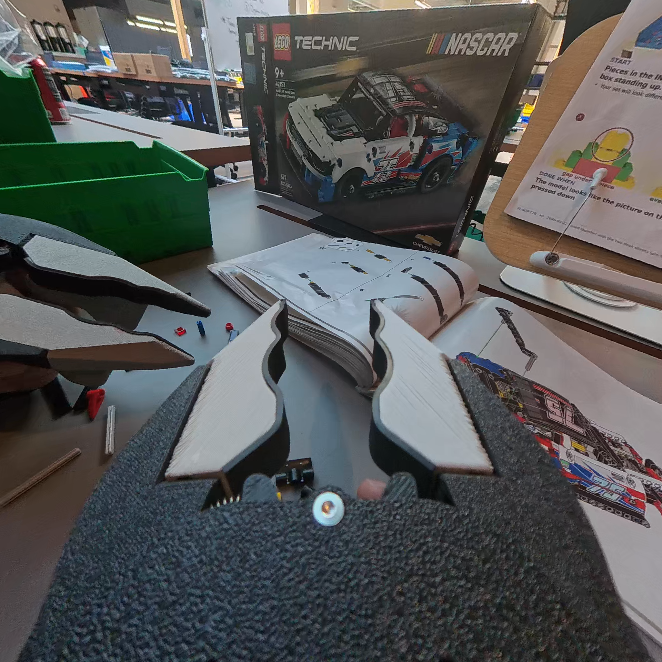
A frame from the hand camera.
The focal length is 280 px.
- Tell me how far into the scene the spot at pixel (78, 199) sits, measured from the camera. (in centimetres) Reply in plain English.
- The spot at pixel (78, 199) has a depth from the camera of 28.3 centimetres.
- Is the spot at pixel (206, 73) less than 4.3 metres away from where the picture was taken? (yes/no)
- Yes.
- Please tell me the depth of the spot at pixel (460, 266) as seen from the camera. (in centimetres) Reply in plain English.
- The range from the camera to the spot at pixel (460, 266) is 30.7 centimetres.
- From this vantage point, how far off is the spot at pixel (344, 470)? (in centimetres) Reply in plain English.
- The spot at pixel (344, 470) lies at roughly 18.7 centimetres from the camera.
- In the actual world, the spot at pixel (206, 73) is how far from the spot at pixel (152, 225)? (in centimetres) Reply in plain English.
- The real-world distance between the spot at pixel (206, 73) and the spot at pixel (152, 225) is approximately 324.4 centimetres.
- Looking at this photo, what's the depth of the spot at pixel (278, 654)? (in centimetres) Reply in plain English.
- The distance between the lens and the spot at pixel (278, 654) is 3.7 centimetres.
